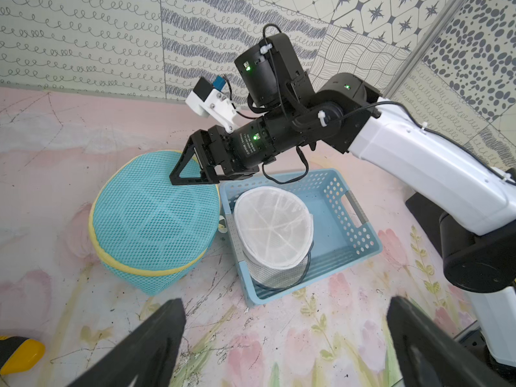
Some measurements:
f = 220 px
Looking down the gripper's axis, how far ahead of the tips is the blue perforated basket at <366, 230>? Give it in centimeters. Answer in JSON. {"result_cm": 32.9}
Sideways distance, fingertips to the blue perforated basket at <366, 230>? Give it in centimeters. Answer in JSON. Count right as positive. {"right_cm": 17.8}
